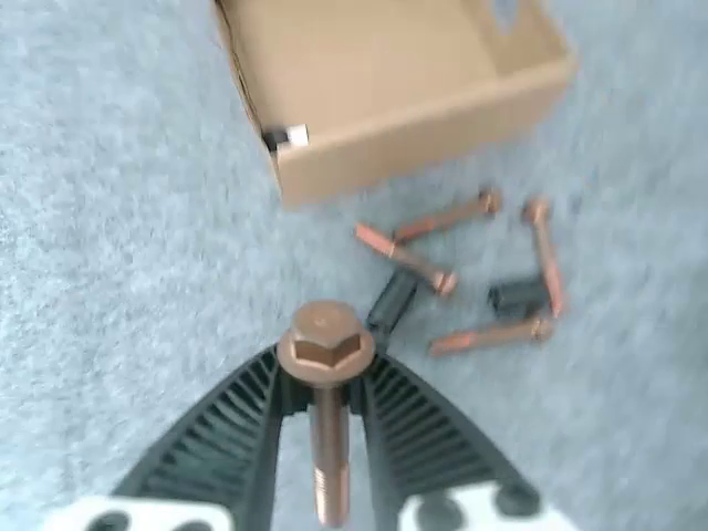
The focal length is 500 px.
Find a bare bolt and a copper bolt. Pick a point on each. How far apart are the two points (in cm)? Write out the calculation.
Bare bolt: pixel (537, 329), depth ~ 30.2 cm
Copper bolt: pixel (444, 281), depth ~ 30.7 cm
Offset in the image plane ~ 6.2 cm
Depth offset = 30.7 - 30.2 = 0.5 cm
Straight-line distance = sqrt(offset in the image plane**2 + depth offset**2) = sqrt(6.2**2 + 0.5**2) = 6.2 cm
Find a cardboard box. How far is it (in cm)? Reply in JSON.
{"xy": [396, 85], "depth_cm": 36.4}
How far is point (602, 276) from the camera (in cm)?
32.9
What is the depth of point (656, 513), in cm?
28.7
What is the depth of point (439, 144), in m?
0.316
